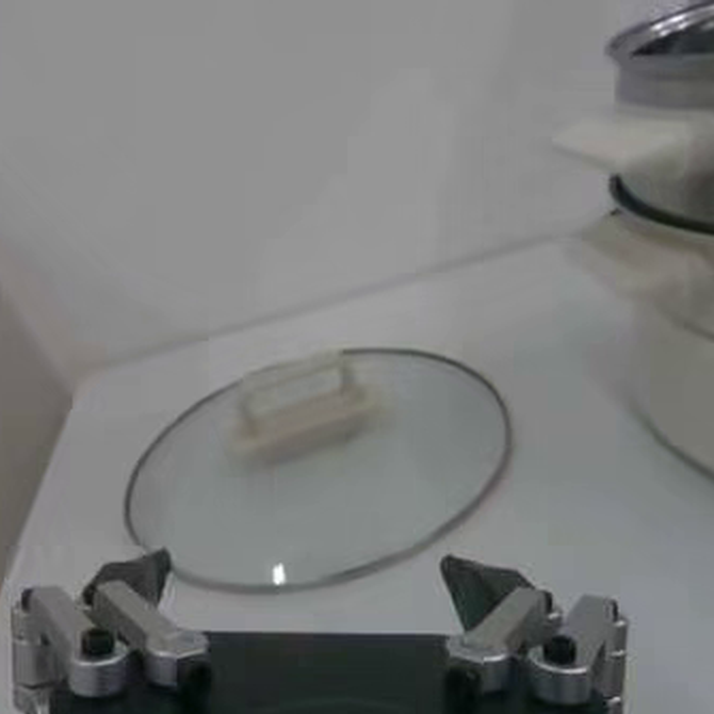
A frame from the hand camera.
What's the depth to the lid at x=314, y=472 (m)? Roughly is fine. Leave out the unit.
0.48

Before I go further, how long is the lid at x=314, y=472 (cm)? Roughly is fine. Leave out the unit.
27

